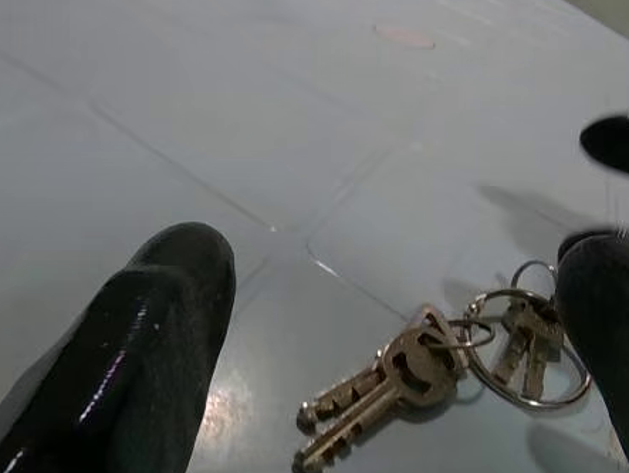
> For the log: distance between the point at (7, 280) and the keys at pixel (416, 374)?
4.3 inches
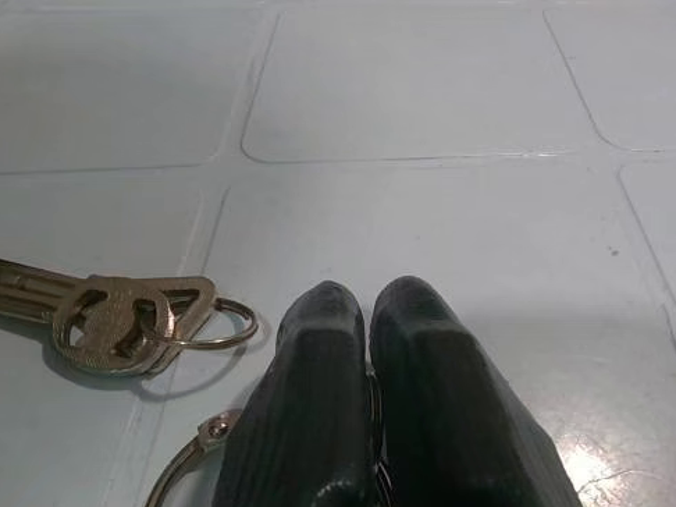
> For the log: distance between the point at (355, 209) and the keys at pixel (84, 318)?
2.8 inches
